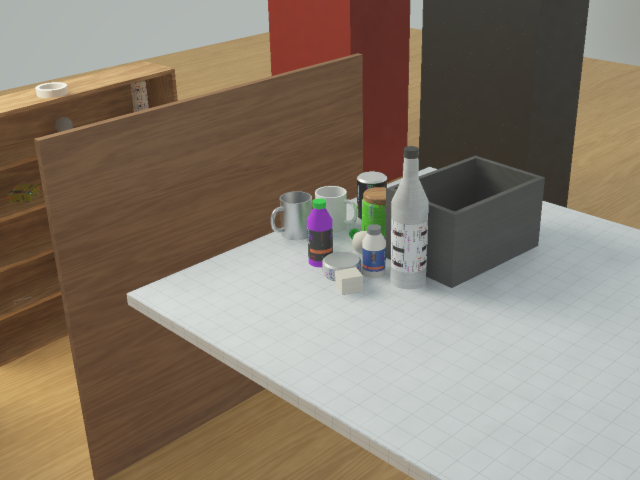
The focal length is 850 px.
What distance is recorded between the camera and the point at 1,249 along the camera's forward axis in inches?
111.45

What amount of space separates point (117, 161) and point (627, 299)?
1187 millimetres

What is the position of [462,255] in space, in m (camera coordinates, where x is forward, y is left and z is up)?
(1.795, -0.300, -0.033)

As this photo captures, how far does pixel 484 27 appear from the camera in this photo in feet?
10.26

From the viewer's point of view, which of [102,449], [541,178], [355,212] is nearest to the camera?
[541,178]

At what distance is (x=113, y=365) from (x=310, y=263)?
64.5 centimetres

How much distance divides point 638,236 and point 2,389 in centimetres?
193.9

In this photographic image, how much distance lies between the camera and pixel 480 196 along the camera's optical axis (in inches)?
80.99

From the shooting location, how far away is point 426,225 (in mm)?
1765

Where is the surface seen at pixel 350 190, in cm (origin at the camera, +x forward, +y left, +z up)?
(266.9, -9.5, 15.5)

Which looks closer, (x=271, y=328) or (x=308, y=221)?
(x=271, y=328)

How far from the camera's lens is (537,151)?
321.6 cm

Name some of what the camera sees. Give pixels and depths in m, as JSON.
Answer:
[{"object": "bottle", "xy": [409, 227], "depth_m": 1.746}]

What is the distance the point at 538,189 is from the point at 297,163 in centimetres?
79.4

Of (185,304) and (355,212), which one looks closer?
(185,304)

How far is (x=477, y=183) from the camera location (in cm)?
205.2

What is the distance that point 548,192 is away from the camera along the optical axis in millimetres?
3371

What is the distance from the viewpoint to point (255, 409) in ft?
8.41
